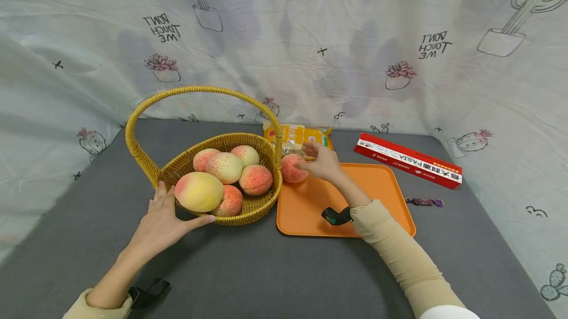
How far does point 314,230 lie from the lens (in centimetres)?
44.6

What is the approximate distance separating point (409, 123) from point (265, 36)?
0.515m

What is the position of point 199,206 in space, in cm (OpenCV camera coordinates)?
(-14.8, 8.9, 35.2)

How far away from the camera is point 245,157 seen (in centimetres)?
48.2

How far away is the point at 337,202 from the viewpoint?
0.491 metres

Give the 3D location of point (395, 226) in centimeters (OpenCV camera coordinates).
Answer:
(17.6, 12.0, 33.7)

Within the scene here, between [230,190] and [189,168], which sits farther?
[189,168]

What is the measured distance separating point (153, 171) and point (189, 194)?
0.357 ft

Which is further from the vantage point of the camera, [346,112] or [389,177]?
[346,112]

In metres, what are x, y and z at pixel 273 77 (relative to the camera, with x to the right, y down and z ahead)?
(-0.036, -0.242, 0.550)

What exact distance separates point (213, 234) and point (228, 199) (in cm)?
10.3

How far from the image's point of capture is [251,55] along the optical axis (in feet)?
1.635

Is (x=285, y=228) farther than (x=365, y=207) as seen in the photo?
Yes

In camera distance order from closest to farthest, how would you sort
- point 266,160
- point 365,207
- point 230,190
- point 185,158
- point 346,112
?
point 365,207
point 230,190
point 185,158
point 266,160
point 346,112

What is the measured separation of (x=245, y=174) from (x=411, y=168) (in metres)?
0.442

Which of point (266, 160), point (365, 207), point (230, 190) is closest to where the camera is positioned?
point (365, 207)

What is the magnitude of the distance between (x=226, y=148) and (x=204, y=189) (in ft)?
0.712

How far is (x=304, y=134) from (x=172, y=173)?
35.8 centimetres

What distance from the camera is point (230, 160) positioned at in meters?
0.426

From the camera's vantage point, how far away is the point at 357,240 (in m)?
0.442

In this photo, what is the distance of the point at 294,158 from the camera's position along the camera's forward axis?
488 mm

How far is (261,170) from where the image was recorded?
45.1 cm

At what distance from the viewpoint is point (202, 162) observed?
46.2 cm
